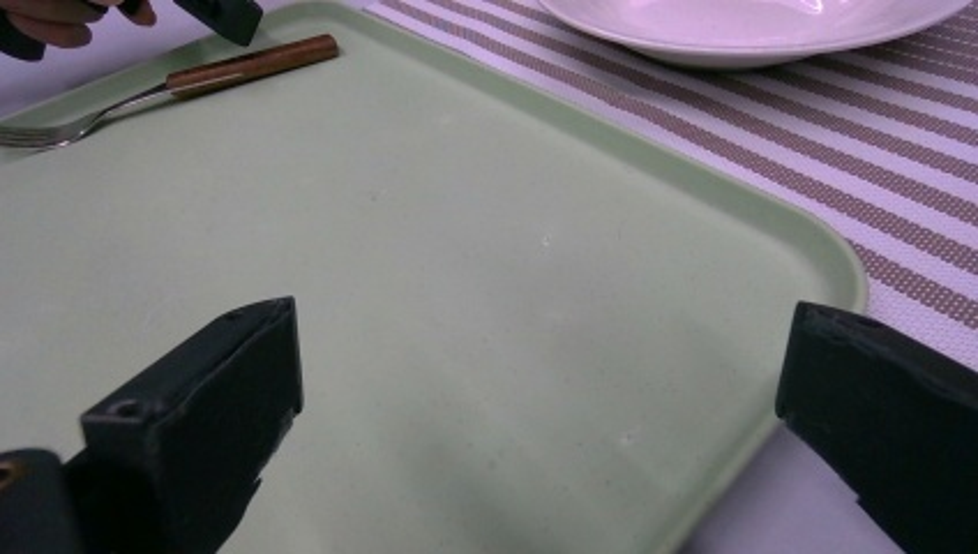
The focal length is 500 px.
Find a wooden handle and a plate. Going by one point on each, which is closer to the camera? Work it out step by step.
Wooden handle: pixel (217, 75), depth ≈ 29.3 cm
Plate: pixel (829, 26), depth ≈ 25.0 cm
Depths: 25.0 < 29.3
Closer to the camera: plate
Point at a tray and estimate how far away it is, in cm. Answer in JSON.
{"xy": [547, 282], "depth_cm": 17.3}
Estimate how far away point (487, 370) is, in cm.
15.4
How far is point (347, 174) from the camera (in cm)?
22.9
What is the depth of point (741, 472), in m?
0.13
